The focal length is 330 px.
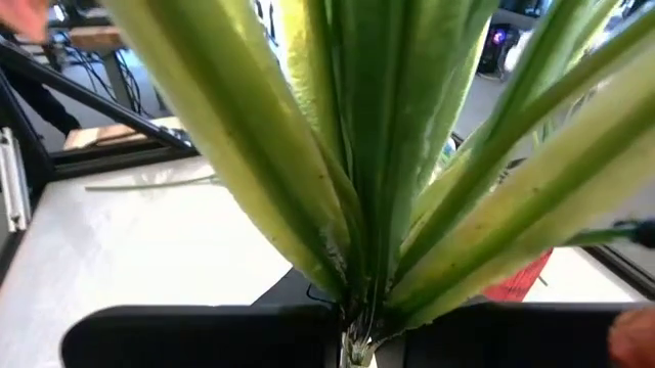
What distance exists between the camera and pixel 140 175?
0.576 m

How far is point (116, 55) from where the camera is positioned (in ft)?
4.600

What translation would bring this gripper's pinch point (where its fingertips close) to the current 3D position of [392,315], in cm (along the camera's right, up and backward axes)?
(0.4, -1.0, 3.8)

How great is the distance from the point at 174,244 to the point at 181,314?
0.466m

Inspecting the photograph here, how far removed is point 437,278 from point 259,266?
0.387m

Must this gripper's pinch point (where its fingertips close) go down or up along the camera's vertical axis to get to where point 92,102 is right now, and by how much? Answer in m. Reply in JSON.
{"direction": "up", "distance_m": 0.140}

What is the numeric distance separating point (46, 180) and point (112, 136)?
13.6 cm

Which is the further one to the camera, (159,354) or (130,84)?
(130,84)

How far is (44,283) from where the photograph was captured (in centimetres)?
40.0

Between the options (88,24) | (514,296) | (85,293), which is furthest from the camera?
(88,24)

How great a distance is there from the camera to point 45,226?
1.559 feet

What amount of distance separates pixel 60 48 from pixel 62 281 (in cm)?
138.2

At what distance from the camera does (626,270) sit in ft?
1.366

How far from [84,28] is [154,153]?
1.151m

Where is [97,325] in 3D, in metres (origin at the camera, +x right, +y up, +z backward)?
(-0.023, -0.015, -0.033)

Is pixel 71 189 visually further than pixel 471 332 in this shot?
Yes

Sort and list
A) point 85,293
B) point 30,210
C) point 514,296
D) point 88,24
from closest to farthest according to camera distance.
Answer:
point 514,296, point 85,293, point 30,210, point 88,24

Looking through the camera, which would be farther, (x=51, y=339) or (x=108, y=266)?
(x=108, y=266)

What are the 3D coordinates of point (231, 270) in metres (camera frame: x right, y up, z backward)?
(-0.120, -0.114, -0.422)

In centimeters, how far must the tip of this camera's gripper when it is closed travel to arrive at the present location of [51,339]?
40.9

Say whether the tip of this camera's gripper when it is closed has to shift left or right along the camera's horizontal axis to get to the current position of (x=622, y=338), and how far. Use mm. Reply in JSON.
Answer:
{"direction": "right", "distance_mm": 21}

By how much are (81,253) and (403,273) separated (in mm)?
509

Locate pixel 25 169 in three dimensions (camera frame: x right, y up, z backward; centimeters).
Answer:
(-47.4, 1.8, -51.8)

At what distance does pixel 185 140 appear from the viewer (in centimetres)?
61.2

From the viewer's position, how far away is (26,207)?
19.25 inches

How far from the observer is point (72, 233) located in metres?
0.465

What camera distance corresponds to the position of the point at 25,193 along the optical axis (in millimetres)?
494
